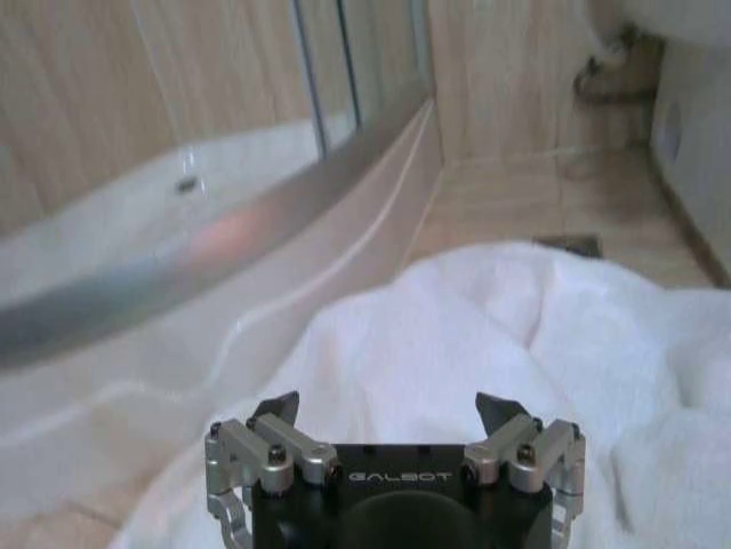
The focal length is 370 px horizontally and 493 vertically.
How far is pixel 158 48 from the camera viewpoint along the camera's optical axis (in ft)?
3.478

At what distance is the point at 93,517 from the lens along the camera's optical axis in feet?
1.451

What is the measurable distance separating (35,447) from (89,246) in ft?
1.693

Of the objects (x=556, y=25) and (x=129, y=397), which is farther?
(x=556, y=25)

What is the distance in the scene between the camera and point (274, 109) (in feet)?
3.320

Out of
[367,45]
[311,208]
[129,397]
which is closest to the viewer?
[129,397]

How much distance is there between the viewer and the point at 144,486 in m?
0.454

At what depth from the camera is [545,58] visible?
2.532ft

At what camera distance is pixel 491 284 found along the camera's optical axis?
0.479 meters

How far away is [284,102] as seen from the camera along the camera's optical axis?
994 millimetres

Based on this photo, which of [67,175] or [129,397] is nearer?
[129,397]

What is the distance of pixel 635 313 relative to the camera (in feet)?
1.389

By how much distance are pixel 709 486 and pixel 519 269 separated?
261 mm

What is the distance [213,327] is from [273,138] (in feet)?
2.227

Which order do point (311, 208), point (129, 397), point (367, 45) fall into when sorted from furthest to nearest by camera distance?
point (367, 45) > point (311, 208) > point (129, 397)

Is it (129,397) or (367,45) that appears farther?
(367,45)

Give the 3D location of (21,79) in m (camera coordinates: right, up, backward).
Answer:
(-0.817, 0.354, -0.873)

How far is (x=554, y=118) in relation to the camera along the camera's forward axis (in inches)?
31.71

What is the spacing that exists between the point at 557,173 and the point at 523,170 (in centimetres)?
7.0

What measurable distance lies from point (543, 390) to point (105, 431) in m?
0.484

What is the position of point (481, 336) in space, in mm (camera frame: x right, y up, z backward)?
(121, -45, -398)

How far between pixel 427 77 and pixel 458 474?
0.839 meters

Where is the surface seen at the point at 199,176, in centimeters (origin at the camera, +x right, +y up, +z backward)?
(-46.6, 21.4, -101.9)
